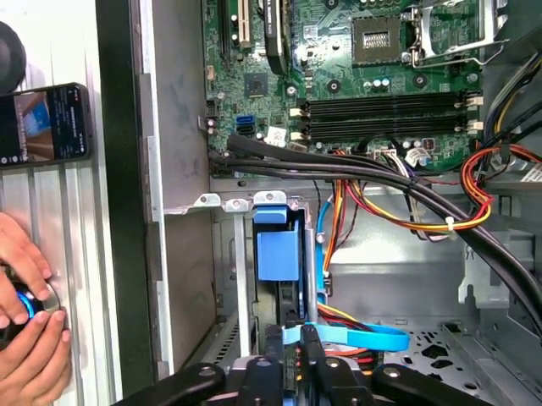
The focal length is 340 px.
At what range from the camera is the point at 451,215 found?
22.5 cm

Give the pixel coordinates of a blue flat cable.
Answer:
[356, 337]

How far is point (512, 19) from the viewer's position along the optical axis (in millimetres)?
251

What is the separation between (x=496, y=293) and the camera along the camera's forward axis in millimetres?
258

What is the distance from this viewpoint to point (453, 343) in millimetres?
284

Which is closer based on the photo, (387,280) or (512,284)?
(512,284)

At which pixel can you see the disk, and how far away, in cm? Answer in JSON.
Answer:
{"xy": [280, 255], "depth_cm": 17.8}

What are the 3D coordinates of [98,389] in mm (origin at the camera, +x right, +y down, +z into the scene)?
(-196, 208, 376)

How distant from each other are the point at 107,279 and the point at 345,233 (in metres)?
0.26

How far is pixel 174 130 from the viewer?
25.5 cm

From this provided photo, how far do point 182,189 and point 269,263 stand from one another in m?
0.12

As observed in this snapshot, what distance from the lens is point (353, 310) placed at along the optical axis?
33.1 centimetres

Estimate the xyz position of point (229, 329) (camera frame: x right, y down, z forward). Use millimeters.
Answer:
(-37, 109, 295)

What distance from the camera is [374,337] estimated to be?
0.17 metres

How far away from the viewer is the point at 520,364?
0.25 metres

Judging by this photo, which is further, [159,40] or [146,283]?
[159,40]

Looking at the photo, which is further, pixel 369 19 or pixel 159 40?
pixel 369 19

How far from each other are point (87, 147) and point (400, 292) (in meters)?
0.35

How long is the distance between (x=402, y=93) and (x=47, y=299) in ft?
1.41
